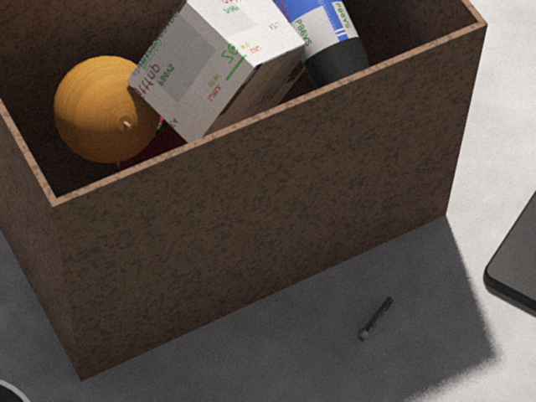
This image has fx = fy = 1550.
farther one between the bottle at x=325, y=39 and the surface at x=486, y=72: surface at x=486, y=72
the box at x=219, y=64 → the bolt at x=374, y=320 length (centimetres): 22.6
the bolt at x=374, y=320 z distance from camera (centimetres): 110.1
